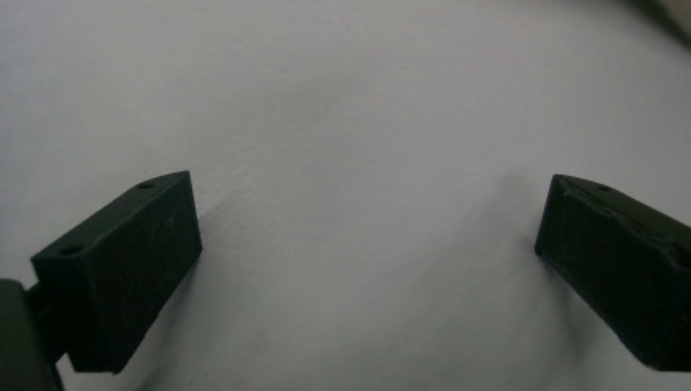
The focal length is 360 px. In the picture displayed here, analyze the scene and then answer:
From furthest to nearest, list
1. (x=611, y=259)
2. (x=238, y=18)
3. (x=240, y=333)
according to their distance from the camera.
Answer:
(x=238, y=18) → (x=240, y=333) → (x=611, y=259)

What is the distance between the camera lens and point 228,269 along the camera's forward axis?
9.6cm

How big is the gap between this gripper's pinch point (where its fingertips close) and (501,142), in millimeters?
45

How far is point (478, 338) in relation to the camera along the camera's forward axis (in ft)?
0.298

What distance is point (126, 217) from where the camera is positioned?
6.5 centimetres

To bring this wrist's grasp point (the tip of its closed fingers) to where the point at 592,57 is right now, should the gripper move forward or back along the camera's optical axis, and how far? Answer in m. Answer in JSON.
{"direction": "forward", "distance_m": 0.019}

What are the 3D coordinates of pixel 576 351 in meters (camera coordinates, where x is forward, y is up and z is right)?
(0.090, -0.040, 0.059)

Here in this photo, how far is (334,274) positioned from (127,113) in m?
0.086

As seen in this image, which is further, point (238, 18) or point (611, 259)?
point (238, 18)

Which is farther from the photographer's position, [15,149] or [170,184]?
[15,149]

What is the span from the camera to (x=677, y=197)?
9.7cm

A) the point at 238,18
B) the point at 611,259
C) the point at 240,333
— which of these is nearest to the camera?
the point at 611,259

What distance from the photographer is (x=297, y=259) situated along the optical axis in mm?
98

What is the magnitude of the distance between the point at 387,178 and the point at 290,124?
0.118 feet

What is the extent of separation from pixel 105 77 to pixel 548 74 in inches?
6.16

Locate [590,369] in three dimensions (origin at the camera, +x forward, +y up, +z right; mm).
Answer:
(87, -43, 61)

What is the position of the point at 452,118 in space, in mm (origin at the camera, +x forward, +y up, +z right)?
(118, 26, 36)

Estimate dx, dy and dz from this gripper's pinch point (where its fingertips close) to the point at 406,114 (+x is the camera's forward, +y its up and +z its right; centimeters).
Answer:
(0.6, 2.9, 1.0)

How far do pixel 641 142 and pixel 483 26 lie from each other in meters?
0.068

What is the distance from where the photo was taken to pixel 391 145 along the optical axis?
113 millimetres

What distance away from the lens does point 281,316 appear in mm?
92

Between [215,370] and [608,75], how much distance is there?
6.28 inches

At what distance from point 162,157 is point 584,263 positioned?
11.6 centimetres

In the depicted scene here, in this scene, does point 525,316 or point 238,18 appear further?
point 238,18

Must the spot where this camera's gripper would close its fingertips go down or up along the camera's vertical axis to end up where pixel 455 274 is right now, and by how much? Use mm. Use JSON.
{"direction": "down", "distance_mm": 20}

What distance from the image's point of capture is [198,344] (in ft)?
0.291

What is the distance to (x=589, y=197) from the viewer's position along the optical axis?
74 mm
